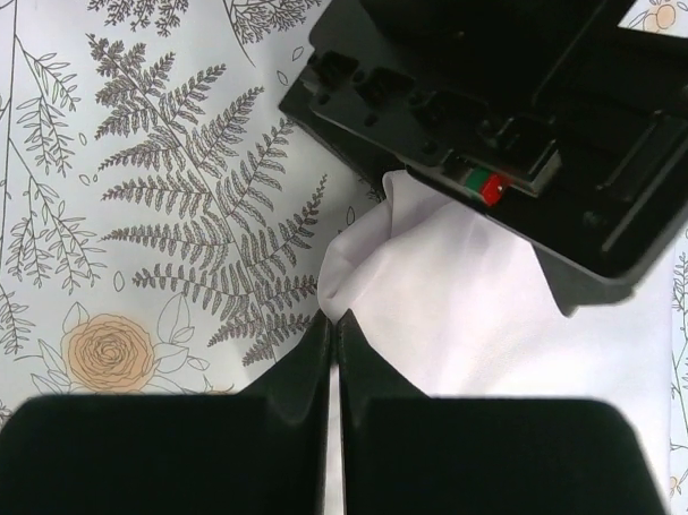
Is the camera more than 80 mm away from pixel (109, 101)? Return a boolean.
true
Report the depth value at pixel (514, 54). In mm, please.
About 91 mm.
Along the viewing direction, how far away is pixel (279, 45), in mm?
Depth: 189 mm.
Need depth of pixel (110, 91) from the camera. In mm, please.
Roughly 182 mm from the viewpoint.
